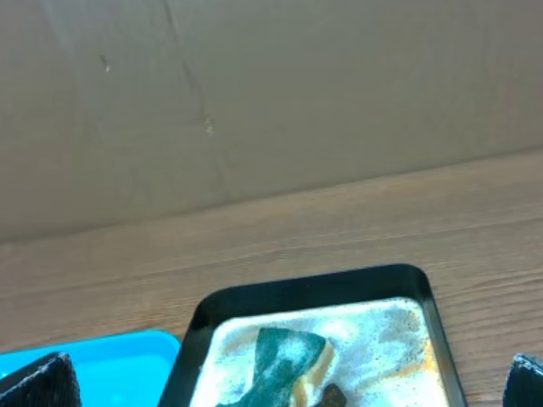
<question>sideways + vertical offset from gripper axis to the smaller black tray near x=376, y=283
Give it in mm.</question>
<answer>Move 71 mm to the right and 133 mm down.</answer>
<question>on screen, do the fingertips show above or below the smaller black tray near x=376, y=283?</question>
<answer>The fingertips appear below the smaller black tray near x=376, y=283 in the shot.</answer>
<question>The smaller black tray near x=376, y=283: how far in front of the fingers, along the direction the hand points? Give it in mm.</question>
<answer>Approximately 239 mm.</answer>
